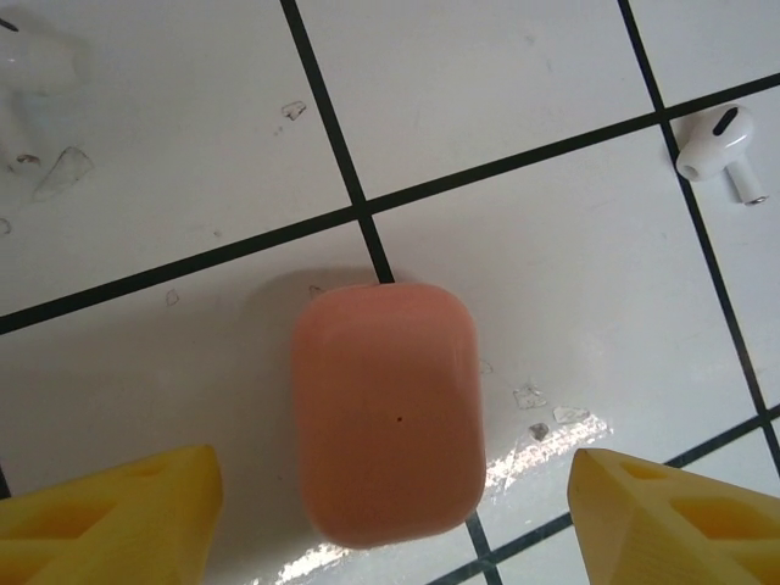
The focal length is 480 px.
i wonder if the salmon-pink charging case at (384, 416) is wider than 0.02 meters
Answer yes or no. Yes
Distance of the white earbud at (718, 149) from the lens? Roughly 0.139 meters
